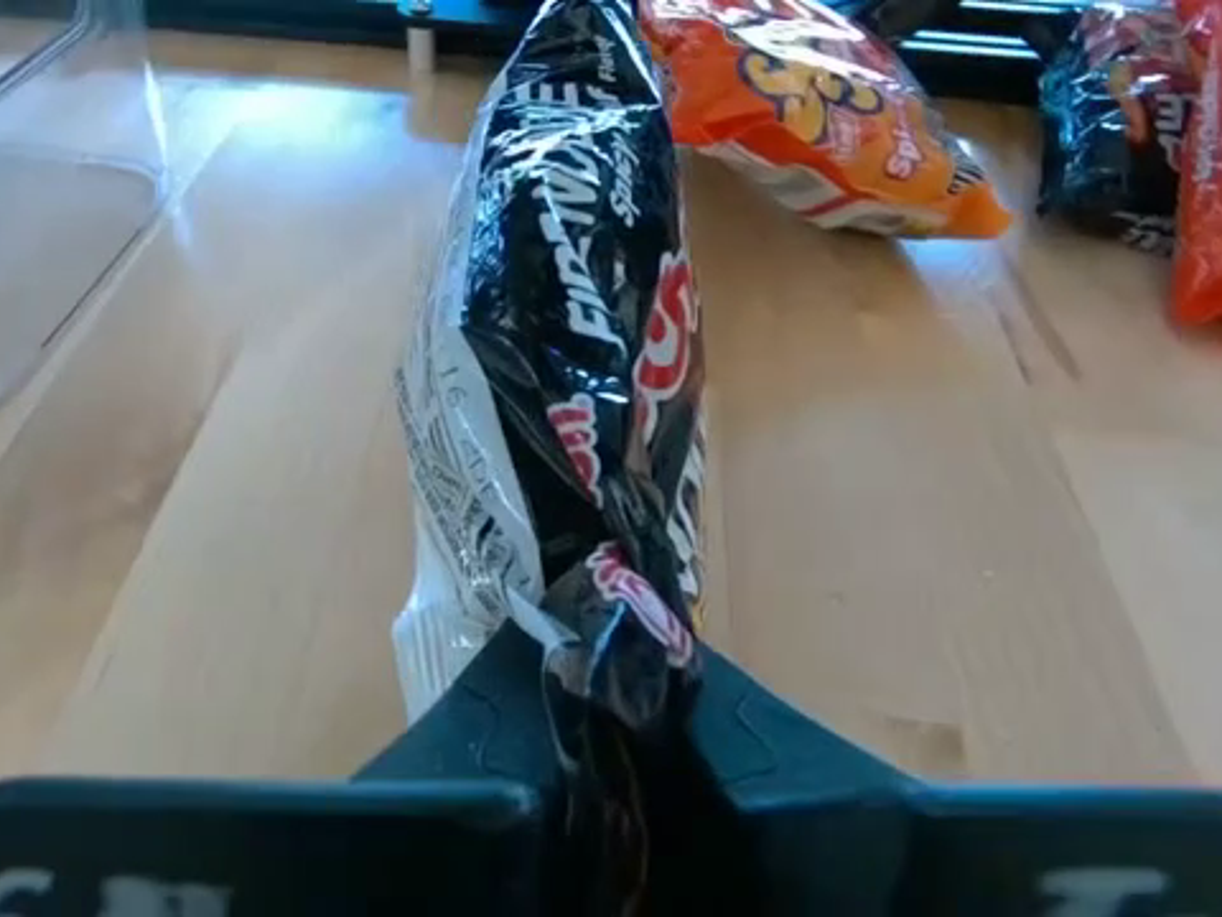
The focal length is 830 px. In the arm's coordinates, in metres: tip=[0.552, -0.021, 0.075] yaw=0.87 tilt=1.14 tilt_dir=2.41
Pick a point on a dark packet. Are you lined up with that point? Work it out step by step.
Dark packet: pixel (579, 334)
Where the gripper would land if lowered vertically: (572, 611)
Error right in the image: about -0.002 m
Error up in the image: about 0.017 m
Image right, in the arm's axes = (cos(yaw), sin(yaw)) = (cos(0.87), sin(0.87)) = (0.645, 0.764)
Image up, in the arm's axes = (-sin(yaw), cos(yaw)) = (-0.764, 0.645)
Move = error right * image right + error up * image up = -0.002 * (0.645, 0.764) + 0.017 * (-0.764, 0.645) = (-0.014, 0.009) m
Goal = tip + move = (0.552, -0.021) + (-0.014, 0.009) = (0.538, -0.012) m
Length of the move = sqrt((-0.014)^2 + 0.009^2) = 0.017 m
Lined up (within 0.02 m)? 0.017 < 0.02, so yes
